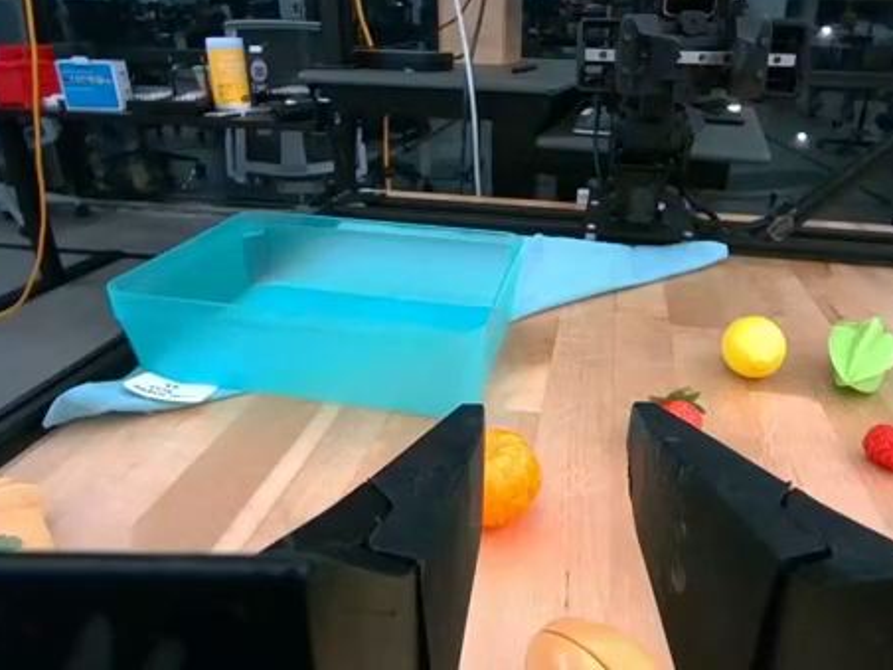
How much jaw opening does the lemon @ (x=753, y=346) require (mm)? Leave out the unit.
42

